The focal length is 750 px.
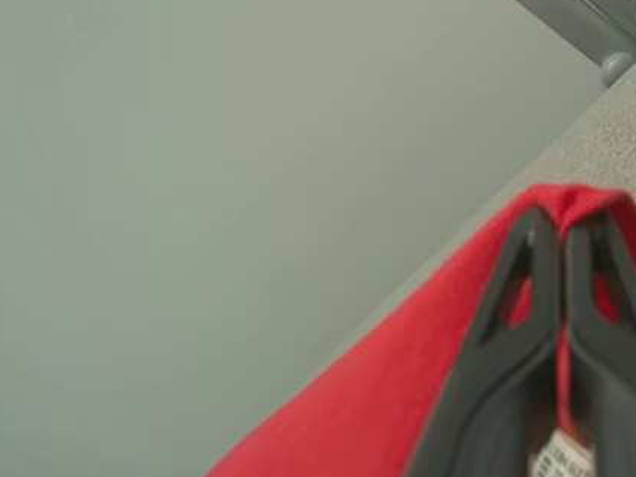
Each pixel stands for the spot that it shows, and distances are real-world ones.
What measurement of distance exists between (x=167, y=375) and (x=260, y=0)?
0.467 metres

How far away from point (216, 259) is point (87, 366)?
22.4 centimetres

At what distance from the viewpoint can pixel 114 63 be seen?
69.2 cm

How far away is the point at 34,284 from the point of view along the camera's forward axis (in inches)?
34.02

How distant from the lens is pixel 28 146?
75.9 cm

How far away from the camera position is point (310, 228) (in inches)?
30.22

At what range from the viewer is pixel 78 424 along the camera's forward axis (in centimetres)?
100.0

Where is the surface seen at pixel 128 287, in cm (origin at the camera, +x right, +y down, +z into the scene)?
(-18.3, 4.7, 85.0)

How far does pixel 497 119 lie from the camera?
66.2cm

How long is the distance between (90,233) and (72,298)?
3.60 inches

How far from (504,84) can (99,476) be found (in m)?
0.730

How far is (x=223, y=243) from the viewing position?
79.5cm

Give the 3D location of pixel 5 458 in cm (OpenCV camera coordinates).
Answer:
(-36.0, 26.0, 105.5)

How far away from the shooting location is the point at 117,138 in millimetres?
739

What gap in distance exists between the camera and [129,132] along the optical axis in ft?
2.405

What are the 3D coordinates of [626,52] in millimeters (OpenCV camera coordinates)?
(261, -160, 598)
